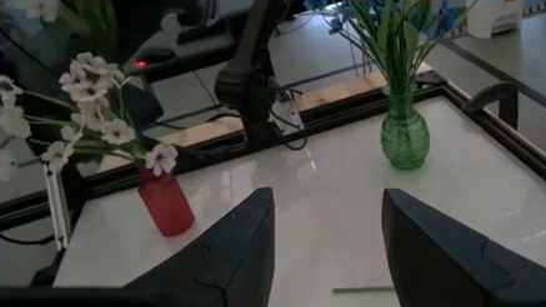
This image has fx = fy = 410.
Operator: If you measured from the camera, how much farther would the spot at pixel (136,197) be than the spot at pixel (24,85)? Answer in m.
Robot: 0.112 m
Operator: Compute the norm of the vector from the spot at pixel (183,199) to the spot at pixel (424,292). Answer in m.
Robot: 0.582 m
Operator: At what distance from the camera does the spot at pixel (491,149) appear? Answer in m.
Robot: 0.614 m
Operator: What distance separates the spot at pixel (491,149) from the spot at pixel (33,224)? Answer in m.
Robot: 0.853 m
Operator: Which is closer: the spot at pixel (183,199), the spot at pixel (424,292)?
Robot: The spot at pixel (424,292)
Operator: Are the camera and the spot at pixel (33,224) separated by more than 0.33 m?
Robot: Yes
